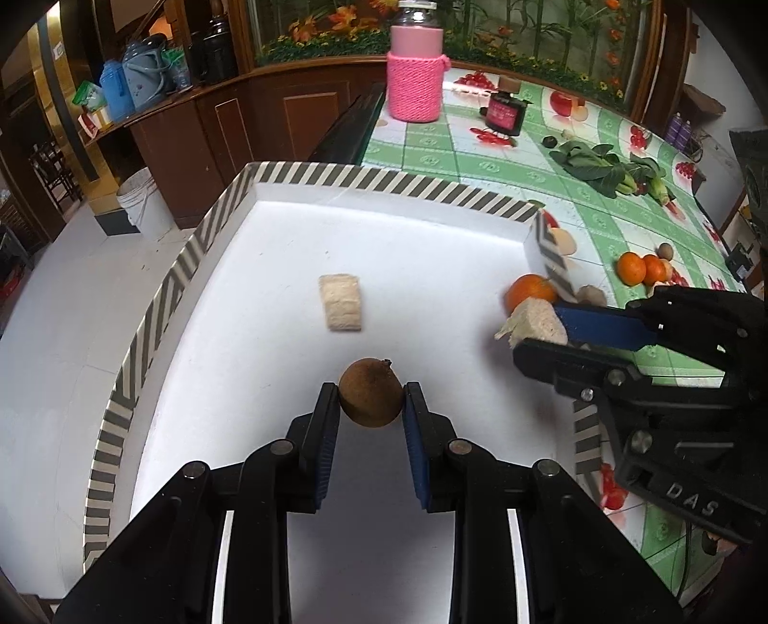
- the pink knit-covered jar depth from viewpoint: 11 inches
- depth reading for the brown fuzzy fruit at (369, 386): 4 inches
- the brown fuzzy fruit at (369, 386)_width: 1 inch
